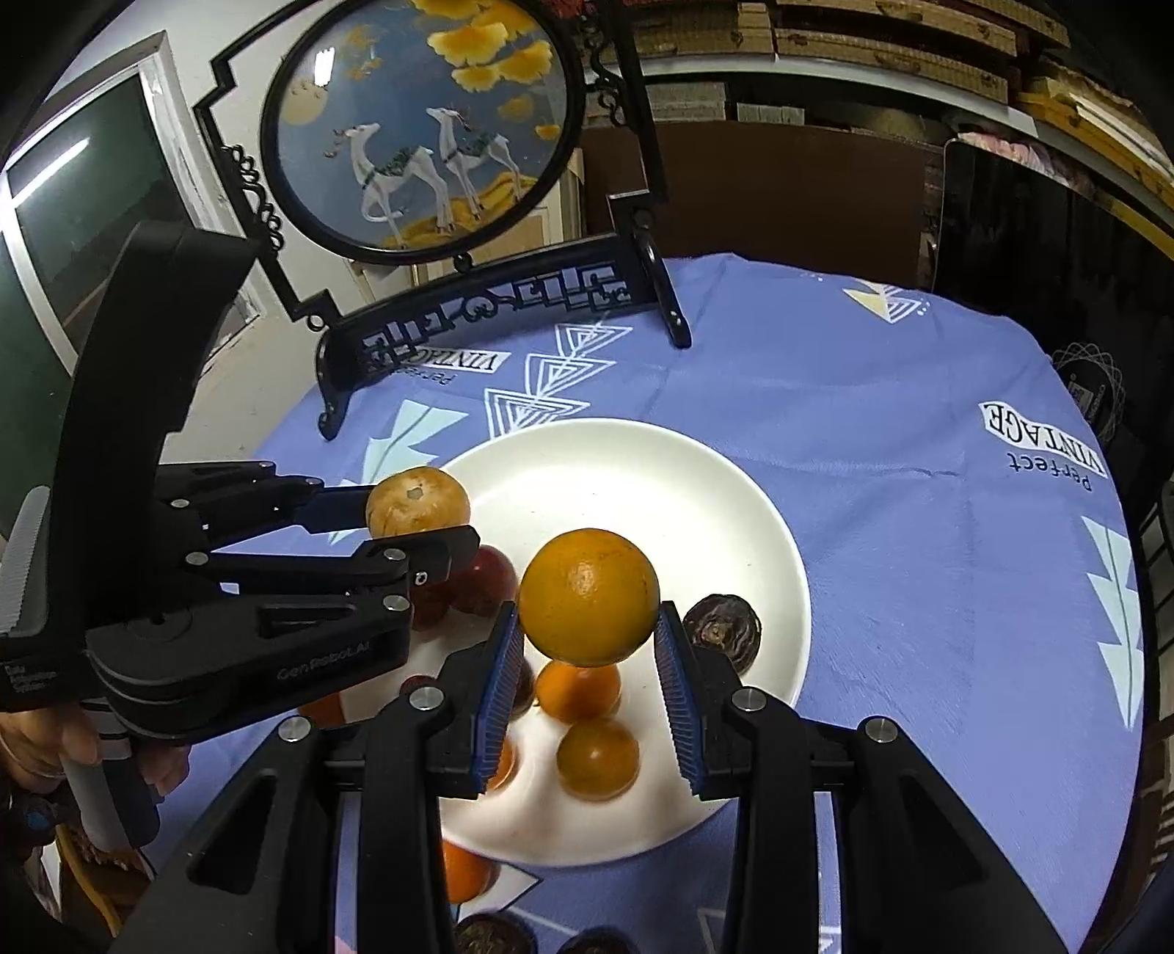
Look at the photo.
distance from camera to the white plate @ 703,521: 26 cm
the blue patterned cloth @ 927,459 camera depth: 25 cm
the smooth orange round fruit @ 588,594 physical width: 3 cm
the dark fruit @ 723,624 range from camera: 20 cm
